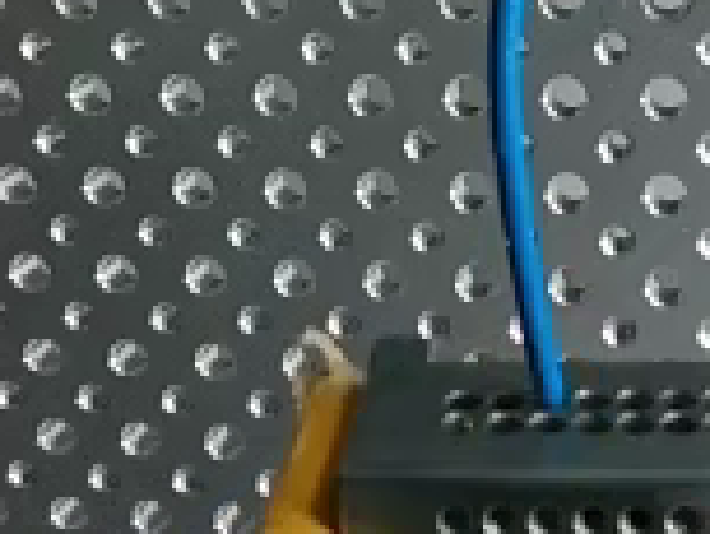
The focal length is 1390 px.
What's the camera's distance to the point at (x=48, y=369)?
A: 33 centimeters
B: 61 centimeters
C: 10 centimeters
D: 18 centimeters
A
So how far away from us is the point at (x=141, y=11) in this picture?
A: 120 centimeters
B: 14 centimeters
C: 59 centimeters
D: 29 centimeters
D
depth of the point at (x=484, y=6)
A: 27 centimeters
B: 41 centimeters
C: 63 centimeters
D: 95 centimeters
A
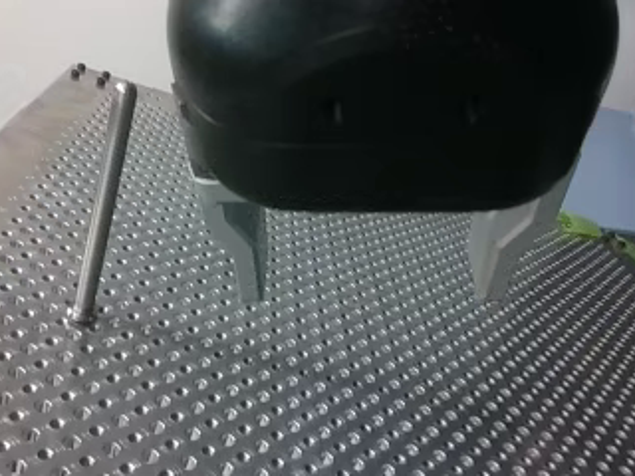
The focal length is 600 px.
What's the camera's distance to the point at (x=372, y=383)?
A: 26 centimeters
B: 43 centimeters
B
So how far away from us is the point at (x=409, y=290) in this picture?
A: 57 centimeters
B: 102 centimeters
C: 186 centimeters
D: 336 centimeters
A
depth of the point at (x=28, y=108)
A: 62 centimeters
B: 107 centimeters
A
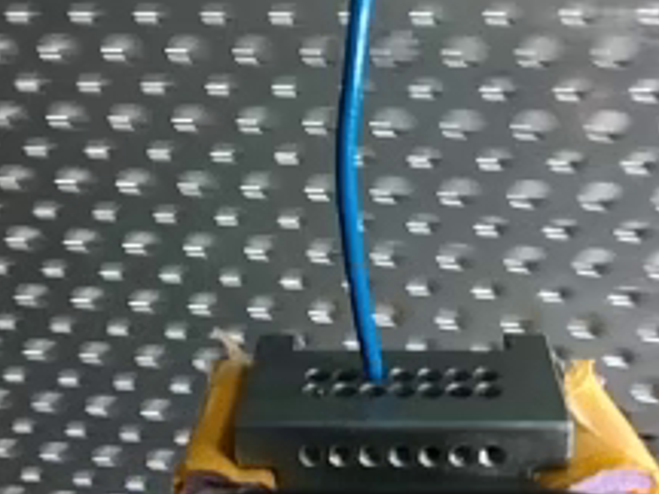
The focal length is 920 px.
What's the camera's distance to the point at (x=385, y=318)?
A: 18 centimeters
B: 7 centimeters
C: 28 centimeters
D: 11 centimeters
C
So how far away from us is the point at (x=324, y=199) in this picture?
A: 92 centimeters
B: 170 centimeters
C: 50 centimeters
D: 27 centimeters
D
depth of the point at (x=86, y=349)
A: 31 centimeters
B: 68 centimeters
A
